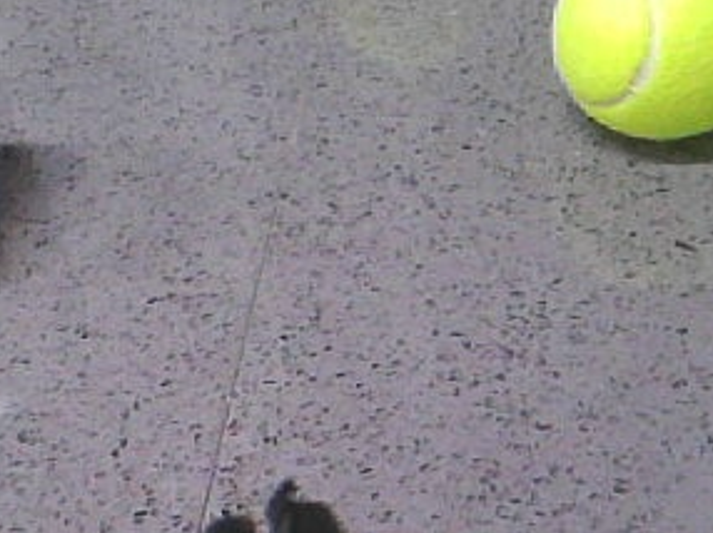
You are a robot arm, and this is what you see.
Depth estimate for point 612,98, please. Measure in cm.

roughly 37.3 centimetres

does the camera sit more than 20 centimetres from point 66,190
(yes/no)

yes

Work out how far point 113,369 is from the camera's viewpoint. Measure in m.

roughly 0.349 metres

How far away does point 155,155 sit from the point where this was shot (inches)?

roughly 16.5 inches

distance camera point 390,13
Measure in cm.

roughly 46.7 centimetres

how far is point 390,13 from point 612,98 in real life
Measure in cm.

roughly 12.2 centimetres

